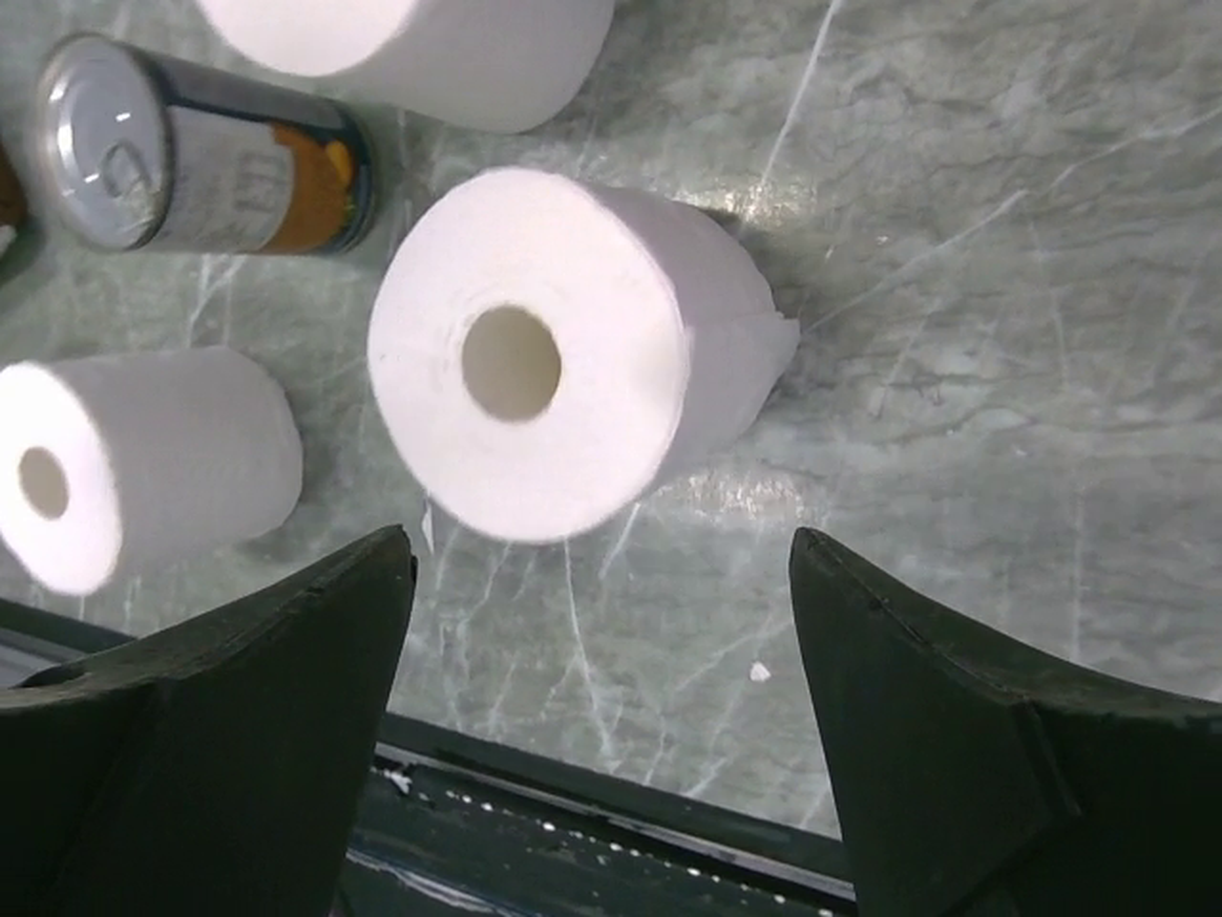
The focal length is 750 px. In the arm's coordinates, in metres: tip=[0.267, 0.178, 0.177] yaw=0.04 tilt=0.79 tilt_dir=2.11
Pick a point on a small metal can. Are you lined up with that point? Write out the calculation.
Small metal can: pixel (172, 153)
Spot straight below the gripper: (800, 426)
Gap right in the image ~ -0.194 m
Gap up in the image ~ 0.100 m
Image right, in the arm's axes = (cos(yaw), sin(yaw)) = (cos(0.04), sin(0.04)) = (0.999, 0.040)
Image up, in the arm's axes = (-sin(yaw), cos(yaw)) = (-0.040, 0.999)
Move = gap right * image right + gap up * image up = -0.194 * (0.999, 0.040) + 0.100 * (-0.040, 0.999) = (-0.198, 0.092) m
Target = tip + move = (0.267, 0.178) + (-0.198, 0.092) = (0.069, 0.270) m
Length of the move = sqrt((-0.198)**2 + 0.092**2) = 0.218 m
Lined up (within 0.02 m)? 0.218 >= 0.02, so no
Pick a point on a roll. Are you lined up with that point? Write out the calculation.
Roll: pixel (575, 339)
Spot straight below the gripper: (800, 426)
Gap right in the image ~ -0.040 m
Gap up in the image ~ 0.038 m
Image right, in the arm's axes = (cos(yaw), sin(yaw)) = (cos(0.04), sin(0.04)) = (0.999, 0.040)
Image up, in the arm's axes = (-sin(yaw), cos(yaw)) = (-0.040, 0.999)
Move = gap right * image right + gap up * image up = -0.040 * (0.999, 0.040) + 0.038 * (-0.040, 0.999) = (-0.041, 0.036) m
Target = tip + move = (0.267, 0.178) + (-0.041, 0.036) = (0.226, 0.214) m
Length of the move = sqrt((-0.041)**2 + 0.036**2) = 0.055 m
Lined up (within 0.02 m)? 0.055 >= 0.02, so no
